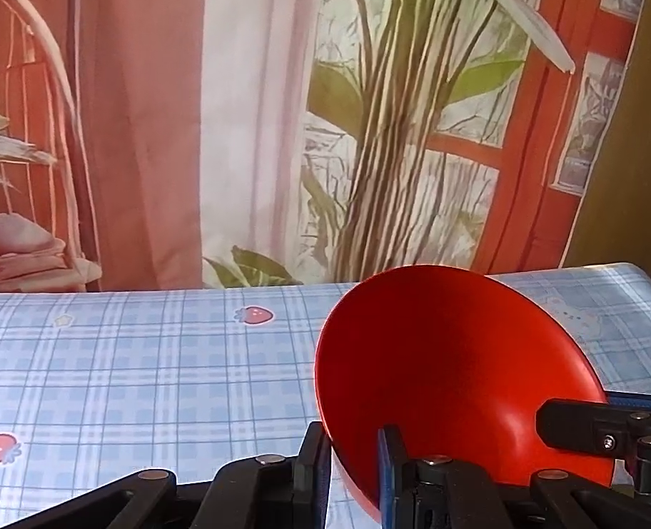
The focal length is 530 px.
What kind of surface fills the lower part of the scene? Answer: A table with a blue plaid cloth
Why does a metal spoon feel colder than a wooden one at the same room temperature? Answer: Metal conducts heat away from your hand faster than wood does.
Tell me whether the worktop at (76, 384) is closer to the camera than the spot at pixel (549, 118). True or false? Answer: True.
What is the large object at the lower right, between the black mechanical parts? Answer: A red bowl
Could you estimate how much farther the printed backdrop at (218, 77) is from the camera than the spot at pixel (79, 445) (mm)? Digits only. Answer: 115
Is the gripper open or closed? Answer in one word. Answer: Closed
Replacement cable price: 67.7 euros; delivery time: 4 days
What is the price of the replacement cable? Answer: 67.7 euros
